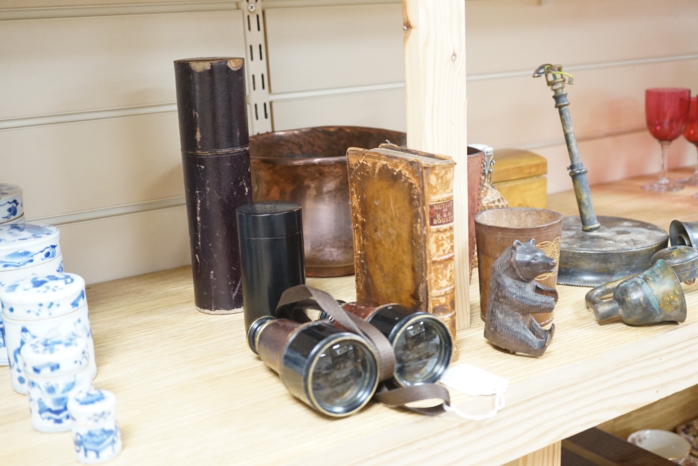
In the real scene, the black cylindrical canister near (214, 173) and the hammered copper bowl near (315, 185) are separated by 11 cm, point to point.
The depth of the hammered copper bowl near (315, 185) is 99 cm.
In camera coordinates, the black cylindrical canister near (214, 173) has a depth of 92 cm.
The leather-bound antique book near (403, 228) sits 82 cm from the camera.
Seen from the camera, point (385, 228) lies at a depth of 84 cm.
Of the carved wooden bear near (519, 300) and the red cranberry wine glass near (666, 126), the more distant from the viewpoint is the red cranberry wine glass.
